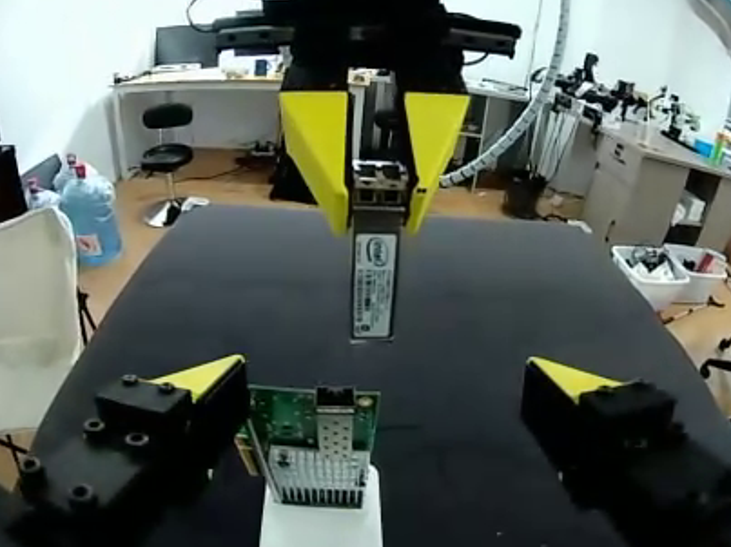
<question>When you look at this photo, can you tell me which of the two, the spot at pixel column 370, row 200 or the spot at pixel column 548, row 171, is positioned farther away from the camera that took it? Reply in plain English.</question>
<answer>That would be the spot at pixel column 548, row 171.</answer>
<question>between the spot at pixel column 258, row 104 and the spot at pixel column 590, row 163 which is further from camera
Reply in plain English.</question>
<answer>The spot at pixel column 258, row 104 is the farther one.</answer>
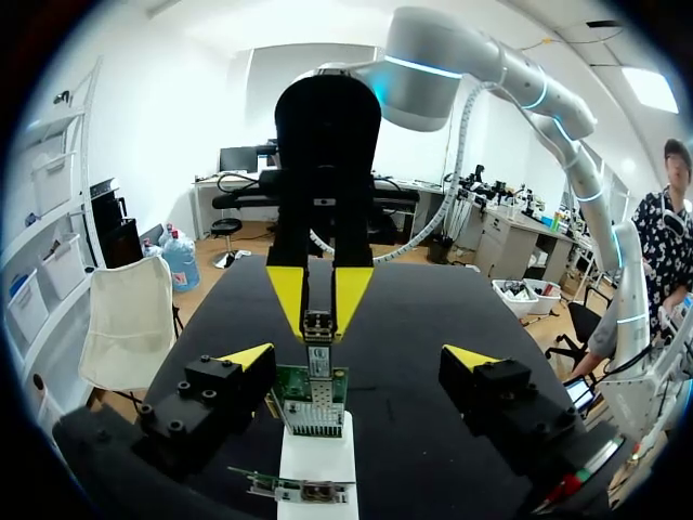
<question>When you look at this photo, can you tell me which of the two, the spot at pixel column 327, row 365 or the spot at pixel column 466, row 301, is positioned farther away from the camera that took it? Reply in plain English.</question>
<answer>That would be the spot at pixel column 466, row 301.</answer>
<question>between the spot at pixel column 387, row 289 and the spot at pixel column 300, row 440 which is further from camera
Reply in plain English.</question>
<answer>The spot at pixel column 387, row 289 is the farther one.</answer>
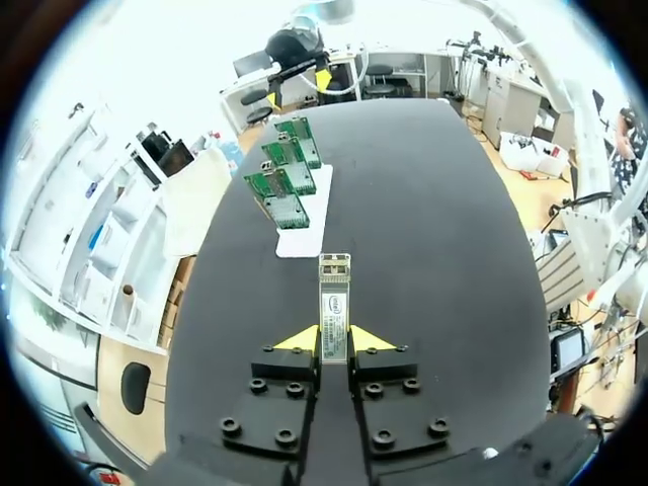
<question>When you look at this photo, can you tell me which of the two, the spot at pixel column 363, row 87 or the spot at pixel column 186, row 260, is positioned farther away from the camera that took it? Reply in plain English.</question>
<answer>That would be the spot at pixel column 363, row 87.</answer>
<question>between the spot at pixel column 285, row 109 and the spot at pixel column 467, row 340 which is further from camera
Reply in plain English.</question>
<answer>The spot at pixel column 285, row 109 is the farther one.</answer>
